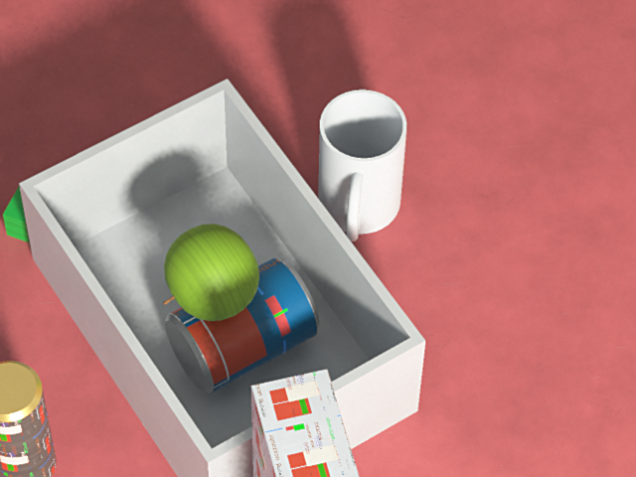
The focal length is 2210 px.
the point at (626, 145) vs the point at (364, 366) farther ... the point at (626, 145)
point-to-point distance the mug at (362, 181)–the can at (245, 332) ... 16 cm
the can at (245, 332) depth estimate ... 180 cm
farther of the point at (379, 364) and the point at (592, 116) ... the point at (592, 116)
